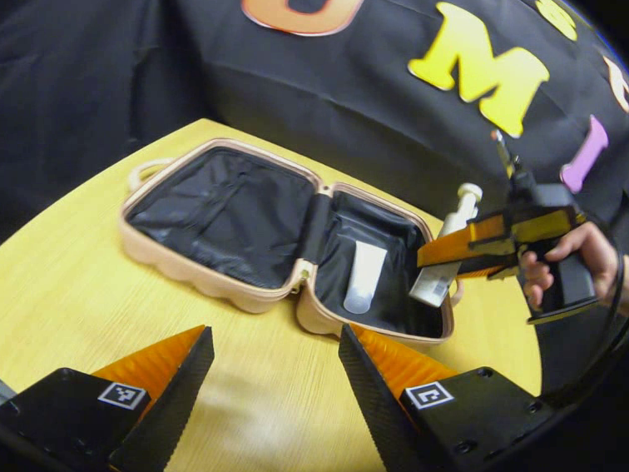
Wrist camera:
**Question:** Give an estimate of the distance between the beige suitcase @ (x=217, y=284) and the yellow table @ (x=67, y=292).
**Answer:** About 6.6 inches, straight-line.

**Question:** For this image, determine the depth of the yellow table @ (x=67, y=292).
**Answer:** 6.8 inches or so.

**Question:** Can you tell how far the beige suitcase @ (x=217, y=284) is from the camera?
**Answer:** Close to 9.4 inches.

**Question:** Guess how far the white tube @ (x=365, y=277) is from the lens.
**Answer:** About 14.5 inches.

